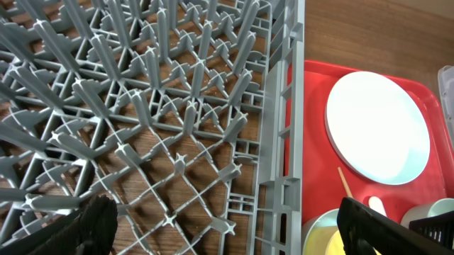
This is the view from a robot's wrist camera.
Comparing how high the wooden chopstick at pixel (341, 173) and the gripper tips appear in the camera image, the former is higher.
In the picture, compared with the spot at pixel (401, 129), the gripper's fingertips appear lower.
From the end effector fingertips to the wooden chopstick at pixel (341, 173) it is 29.3 centimetres.
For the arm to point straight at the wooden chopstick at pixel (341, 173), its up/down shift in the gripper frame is 13.3 centimetres down.
